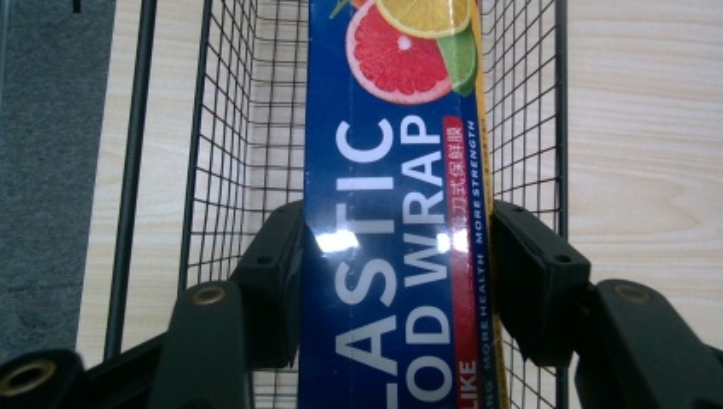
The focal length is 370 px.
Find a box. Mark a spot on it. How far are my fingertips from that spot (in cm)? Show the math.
Where the fingertips would meet: pixel (393, 229), depth ≈ 11.4 cm
Box: pixel (399, 351), depth ≈ 8.2 cm
Forward = object depth − fingertip depth = 8.2 − 11.4 = -3.2 cm
Right of the fingertips ≈ -0.1 cm
Down from the fingertips ≈ 2.5 cm
Distance = √(forward² + right² + down²) = √((-3.2)² + (-0.1)² + 2.5²) = 4.1 cm
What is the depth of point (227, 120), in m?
0.223
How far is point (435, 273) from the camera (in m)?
0.086
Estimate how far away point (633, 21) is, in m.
0.243
